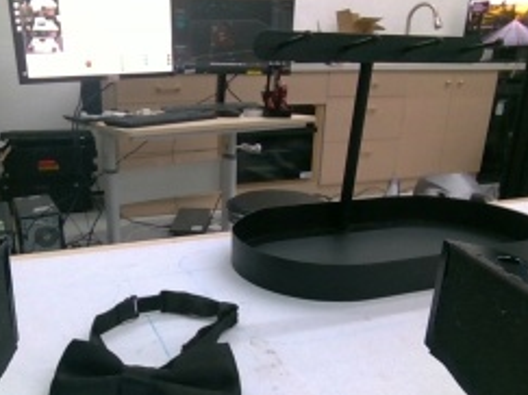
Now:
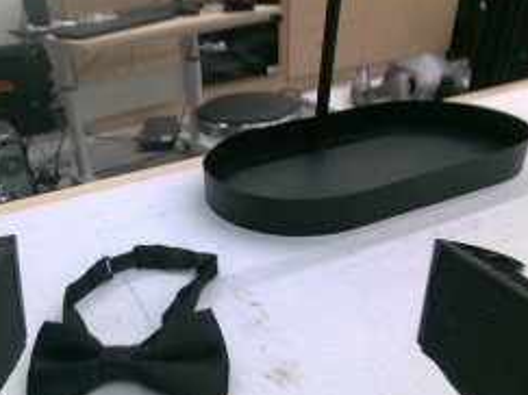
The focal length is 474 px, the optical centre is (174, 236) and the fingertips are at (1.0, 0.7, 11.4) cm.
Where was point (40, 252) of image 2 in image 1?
[72, 290]
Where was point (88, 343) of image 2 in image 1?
[109, 361]
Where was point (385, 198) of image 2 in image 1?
[404, 274]
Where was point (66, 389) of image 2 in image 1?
out of view
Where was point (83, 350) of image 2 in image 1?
[105, 367]
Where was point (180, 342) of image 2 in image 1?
[198, 369]
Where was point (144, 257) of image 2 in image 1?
[169, 301]
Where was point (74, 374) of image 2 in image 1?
[94, 387]
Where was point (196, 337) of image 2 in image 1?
[213, 366]
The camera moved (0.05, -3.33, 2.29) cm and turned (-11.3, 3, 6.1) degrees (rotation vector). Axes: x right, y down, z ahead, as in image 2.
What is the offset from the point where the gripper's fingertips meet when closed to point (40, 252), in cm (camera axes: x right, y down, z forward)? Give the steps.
Same point in image 1: (72, 290)
Lens distortion: small
Corrected for the turn = (72, 290) rotated by (11.3, -3, -6.1) degrees = (48, 208)
Shift in y = 208 − 252 = -44 px
Pixels from centre = 208 − 236 = -28 px
Depth = (focal length × move down − pixels from centre × move ahead) / shift = (474 × (-3.33) − (-28) × 2.29) / (-44) = (-1578.42 − (-64.12)) / (-44) = -1514.3 / (-44) = 34.4 cm
Right of the camera = (x − centre x) × depth / focal length = (40 − 174) × 34.4 / 474 = -9.7 cm
Down from the camera = (y − centre y) × depth / focal length = (252 − 236) × 34.4 / 474 = 1.2 cm
Offset = (right, down, depth) − fingertips = (-9.7, 1.2, 34.4) − (1.0, 0.7, 11.4) = (-10.7, 0.5, 23.0) cm
Between the fingers? no
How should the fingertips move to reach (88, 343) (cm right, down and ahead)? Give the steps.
Same point in image 1: (109, 361)
Lens distortion: small
Corrected for the turn = (109, 361) rotated by (11.3, -3, -6.1) degrees = (95, 273)
Shift in y = 273 − 343 = -70 px
Pixels from centre = 273 − 236 = 37 px
Depth = (focal length × move down − pixels from centre × move ahead) / shift = (474 × (-3.33) − 37 × 2.29) / (-70) = (-1578.42 − 84.73) / (-70) = -1663.15 / (-70) = 23.8 cm
Right of the camera = (x − centre x) × depth / focal length = (88 − 174) × 23.8 / 474 = -4.3 cm
Down from the camera = (y − centre y) × depth / focal length = (343 − 236) × 23.8 / 474 = 5.4 cm
Offset = (right, down, depth) − fingertips = (-4.3, 5.4, 23.8) − (1.0, 0.7, 11.4) = (-5.3, 4.7, 12.4) cm
Between the fingers? no
